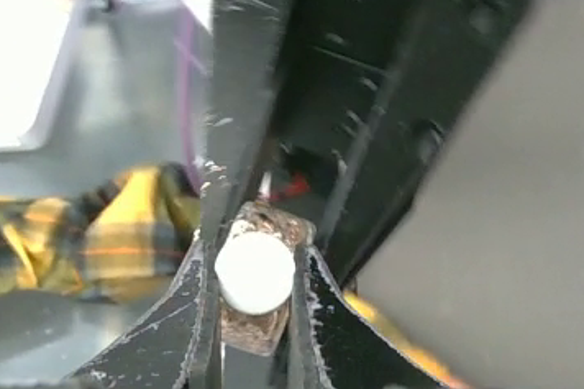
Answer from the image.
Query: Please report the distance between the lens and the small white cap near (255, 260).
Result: about 12cm
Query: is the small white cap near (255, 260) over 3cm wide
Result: no
